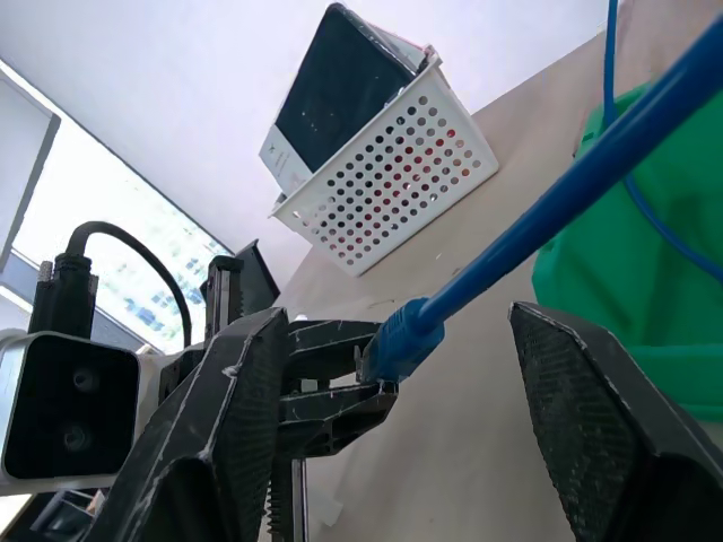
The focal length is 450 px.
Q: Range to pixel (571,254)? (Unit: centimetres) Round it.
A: 19 centimetres, roughly.
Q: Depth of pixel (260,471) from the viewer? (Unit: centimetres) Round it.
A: I'd say 7 centimetres.
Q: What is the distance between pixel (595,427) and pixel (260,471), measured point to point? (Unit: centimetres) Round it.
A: Around 5 centimetres, point to point.
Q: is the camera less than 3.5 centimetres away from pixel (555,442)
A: No.
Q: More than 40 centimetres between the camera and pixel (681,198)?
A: No.
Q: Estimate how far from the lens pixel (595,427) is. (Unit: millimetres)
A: Roughly 66 millimetres.
